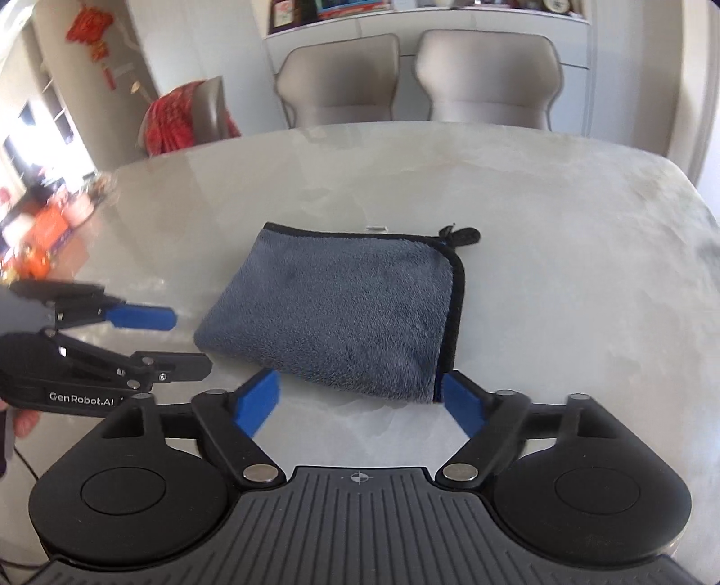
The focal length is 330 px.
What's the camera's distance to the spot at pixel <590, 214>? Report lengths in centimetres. I'd say 29.8 cm.
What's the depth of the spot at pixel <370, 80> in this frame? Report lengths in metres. The spot at pixel <370, 80> sits about 0.919 m away.
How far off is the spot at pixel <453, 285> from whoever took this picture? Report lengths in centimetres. The camera is 23.8 cm from the spot at pixel <453, 285>.
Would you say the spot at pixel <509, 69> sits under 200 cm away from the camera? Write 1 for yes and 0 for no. 1
